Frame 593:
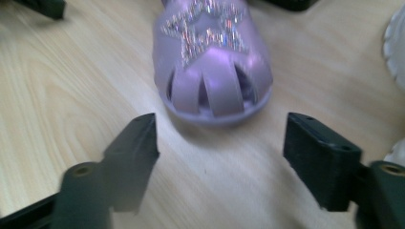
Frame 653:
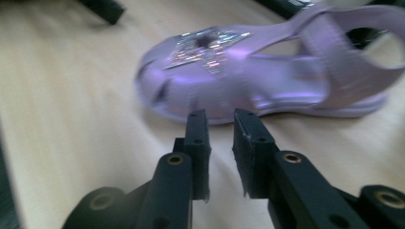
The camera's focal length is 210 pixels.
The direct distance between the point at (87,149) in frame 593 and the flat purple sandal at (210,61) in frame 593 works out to 94 mm.
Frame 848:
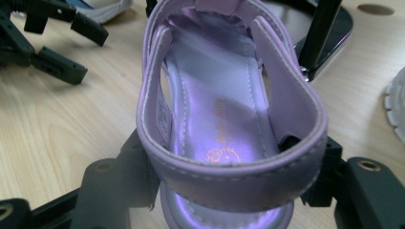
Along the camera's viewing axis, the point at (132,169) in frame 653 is 129 mm out.
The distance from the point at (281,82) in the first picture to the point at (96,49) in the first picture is 155 mm.
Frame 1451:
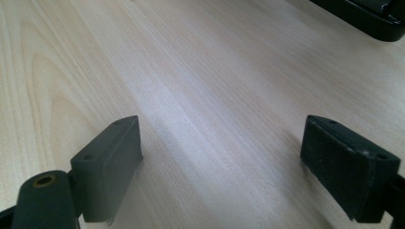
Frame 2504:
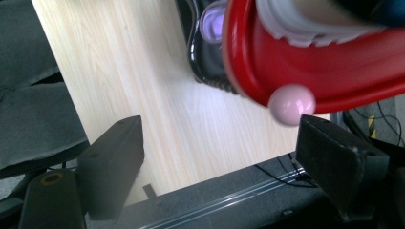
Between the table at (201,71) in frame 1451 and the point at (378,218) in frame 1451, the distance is 104 mm.
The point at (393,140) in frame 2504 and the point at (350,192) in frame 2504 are 1909 mm apart.
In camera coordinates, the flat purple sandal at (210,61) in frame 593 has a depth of 103 mm.
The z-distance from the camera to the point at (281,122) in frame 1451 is 112 mm.
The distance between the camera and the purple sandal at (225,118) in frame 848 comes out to 100 mm.
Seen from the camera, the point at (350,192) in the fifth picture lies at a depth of 67 mm.
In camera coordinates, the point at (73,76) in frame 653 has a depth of 170 mm.
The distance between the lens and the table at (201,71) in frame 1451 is 130 mm.
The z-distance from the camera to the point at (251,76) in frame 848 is 116 mm.
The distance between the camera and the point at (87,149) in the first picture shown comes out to 129 mm.
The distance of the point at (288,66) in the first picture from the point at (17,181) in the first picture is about 188 mm.
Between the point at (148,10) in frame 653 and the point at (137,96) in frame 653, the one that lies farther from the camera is the point at (148,10) in frame 653.
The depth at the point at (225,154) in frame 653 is 135 mm.
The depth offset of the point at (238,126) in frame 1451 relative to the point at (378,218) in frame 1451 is 50 mm.
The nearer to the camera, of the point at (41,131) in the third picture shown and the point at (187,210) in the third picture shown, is the point at (187,210) in the third picture shown.
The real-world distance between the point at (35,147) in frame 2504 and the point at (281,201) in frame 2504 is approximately 1417 mm.
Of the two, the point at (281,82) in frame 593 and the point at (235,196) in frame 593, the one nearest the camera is the point at (235,196) in frame 593.
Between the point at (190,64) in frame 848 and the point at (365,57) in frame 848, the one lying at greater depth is the point at (365,57) in frame 848.
